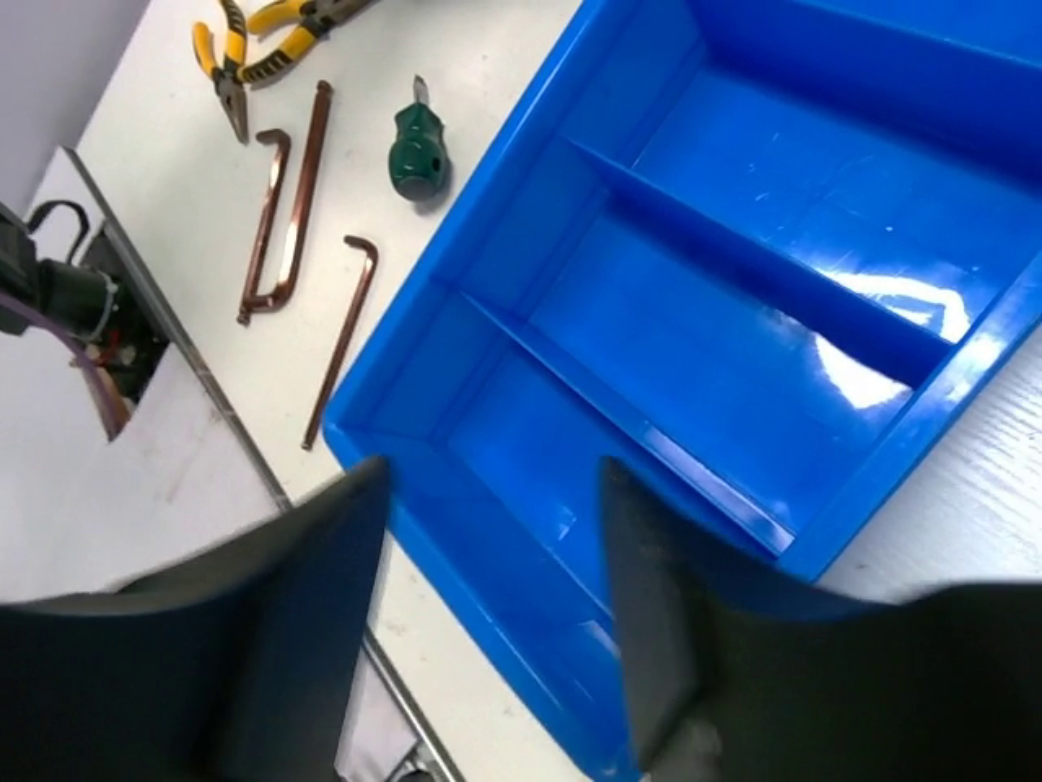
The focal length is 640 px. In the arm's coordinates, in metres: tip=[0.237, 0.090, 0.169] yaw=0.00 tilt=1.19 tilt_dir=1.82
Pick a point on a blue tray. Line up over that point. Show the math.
Blue tray: pixel (766, 153)
Where the gripper would land: (694, 510)
Offset right in the image ≈ 0.043 m
Offset up in the image ≈ 0.158 m
Image right, in the arm's axes = (cos(yaw), sin(yaw)) = (cos(0.00), sin(0.00)) = (1.000, 0.000)
Image up, in the arm's axes = (-sin(yaw), cos(yaw)) = (0.000, 1.000)
Move = offset right · image right + offset up · image up = 0.043 · (1.000, 0.000) + 0.158 · (0.000, 1.000) = (0.043, 0.158) m
Target = tip + move = (0.237, 0.090) + (0.043, 0.158) = (0.280, 0.248) m
Distance to move = √(0.043² + 0.158²) = 0.164 m
Lined up already (within 0.02 m)? 0.164 ≥ 0.02, so no
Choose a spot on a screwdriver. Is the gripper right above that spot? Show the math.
Screwdriver: pixel (417, 162)
Where the gripper would land: (694, 510)
Offset right in the image ≈ -0.147 m
Offset up in the image ≈ 0.205 m
Image right, in the arm's axes = (cos(yaw), sin(yaw)) = (cos(0.00), sin(0.00)) = (1.000, 0.000)
Image up, in the arm's axes = (-sin(yaw), cos(yaw)) = (0.000, 1.000)
Move = offset right · image right + offset up · image up = -0.147 · (1.000, 0.000) + 0.205 · (0.000, 1.000) = (-0.147, 0.205) m
Target = tip + move = (0.237, 0.090) + (-0.147, 0.205) = (0.090, 0.295) m
Distance to move = √((-0.147)² + 0.205²) = 0.252 m
Lined up (within 0.02 m)? 0.252 ≥ 0.02, so no
